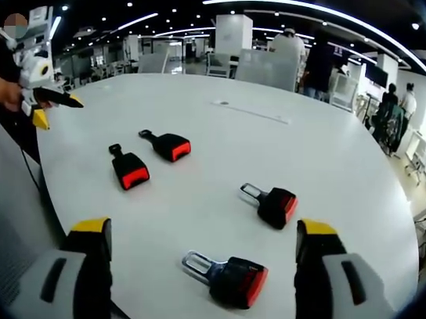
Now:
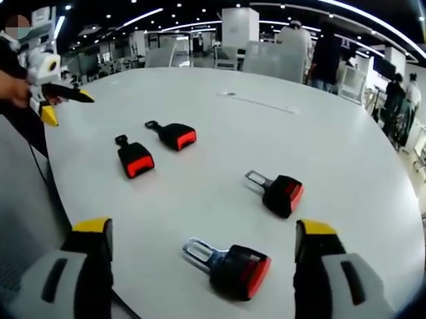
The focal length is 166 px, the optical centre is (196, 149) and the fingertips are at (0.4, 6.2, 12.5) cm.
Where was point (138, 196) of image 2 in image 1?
[134, 208]
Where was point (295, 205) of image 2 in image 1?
[290, 216]
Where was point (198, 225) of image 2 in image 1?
[195, 236]
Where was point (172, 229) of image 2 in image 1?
[169, 241]
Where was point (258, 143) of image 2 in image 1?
[252, 154]
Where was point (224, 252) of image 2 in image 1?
[222, 264]
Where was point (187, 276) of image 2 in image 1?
[186, 287]
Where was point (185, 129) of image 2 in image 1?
[180, 140]
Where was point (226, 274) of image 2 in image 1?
[225, 284]
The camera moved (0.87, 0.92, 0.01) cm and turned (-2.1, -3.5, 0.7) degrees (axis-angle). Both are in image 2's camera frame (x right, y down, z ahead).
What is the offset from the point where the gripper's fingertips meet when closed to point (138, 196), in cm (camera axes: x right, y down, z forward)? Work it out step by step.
Same point in image 1: (134, 208)
Lens distortion: small
Without the rotation = (134, 208) rotated by (2.1, 3.5, -0.7) degrees = (147, 201)
Disparity in x = 147 - 138 = 9 px, too small to triangulate
Depth by eye ~ 22.1 cm
Right of the camera ~ -8.3 cm
Down from the camera ~ 6.8 cm
From the fingertips = (right, down, depth) - fingertips = (-8.3, 6.8, 22.1) - (0.4, 6.2, 12.5) = (-8.7, 0.6, 9.6) cm
Between the fingers? no
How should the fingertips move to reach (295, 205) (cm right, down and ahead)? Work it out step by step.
Same point in image 1: (290, 216)
Lens distortion: too large to triangulate
Depth by eye ~ 17.5 cm
Right of the camera ~ 12.6 cm
Down from the camera ~ 7.1 cm
From the fingertips = (right, down, depth) - fingertips = (12.6, 7.1, 17.5) - (0.4, 6.2, 12.5) = (12.2, 0.9, 5.0) cm
Between the fingers? no
